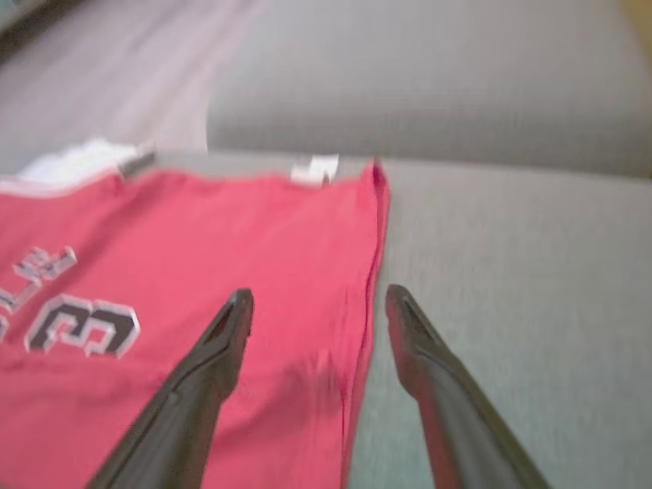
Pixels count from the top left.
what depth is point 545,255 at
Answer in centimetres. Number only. 21.2
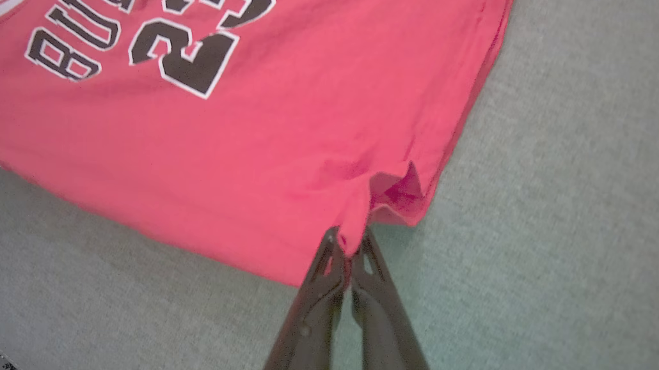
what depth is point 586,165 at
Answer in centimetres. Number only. 15.8
